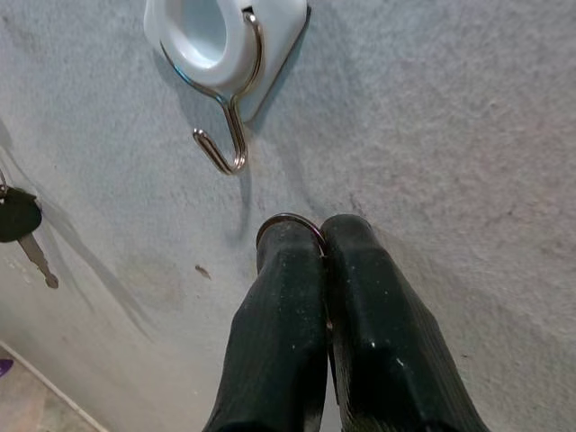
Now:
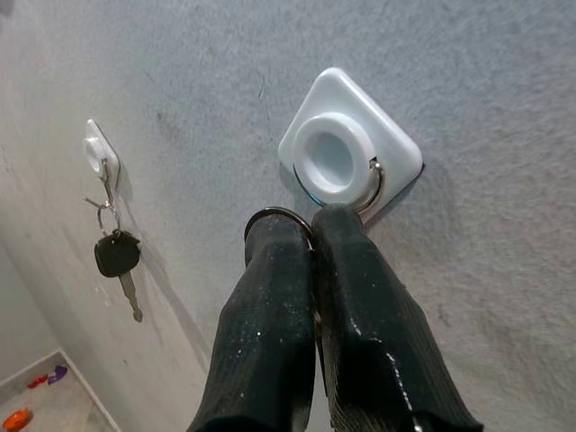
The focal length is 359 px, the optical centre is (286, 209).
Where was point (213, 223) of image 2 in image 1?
[104, 153]
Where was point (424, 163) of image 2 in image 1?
[309, 5]
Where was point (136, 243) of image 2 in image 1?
[32, 199]
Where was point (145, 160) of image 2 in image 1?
[10, 90]
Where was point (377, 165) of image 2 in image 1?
[252, 18]
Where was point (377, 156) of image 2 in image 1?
[253, 5]
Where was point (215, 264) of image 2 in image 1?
[118, 203]
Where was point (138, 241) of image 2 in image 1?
[34, 197]
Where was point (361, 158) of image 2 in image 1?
[232, 11]
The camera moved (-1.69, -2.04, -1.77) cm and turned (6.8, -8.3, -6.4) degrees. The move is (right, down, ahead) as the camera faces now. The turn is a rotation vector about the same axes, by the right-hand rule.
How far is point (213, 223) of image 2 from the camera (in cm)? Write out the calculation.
In image 1: (104, 153)
Lens distortion: small
Without the rotation = (104, 153) rotated by (-6.8, 8.3, 6.4) degrees = (172, 182)
Shift in x = 172 − 213 = -41 px
Pixels from centre = 172 − 286 = -114 px
Depth = (focal length × move right − pixels from centre × move ahead) / shift = (359 × (-1.69) − (-114) × (-1.77)) / (-41) = (-606.71 − 201.78) / (-41) = -808.49 / (-41) = 19.7 cm
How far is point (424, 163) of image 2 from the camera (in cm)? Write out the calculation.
In image 1: (309, 5)
Lens distortion: small
Without the rotation = (309, 5) rotated by (-6.8, 8.3, 6.4) degrees = (379, 60)
Shift in y = 60 − 163 = -103 px
Pixels from centre = 60 − 209 = -149 px
Depth = (focal length × move down − pixels from centre × move ahead) / shift = (359 × (-2.04) − (-149) × (-1.77)) / (-103) = (-732.36 − 263.73) / (-103) = -996.09 / (-103) = 9.7 cm
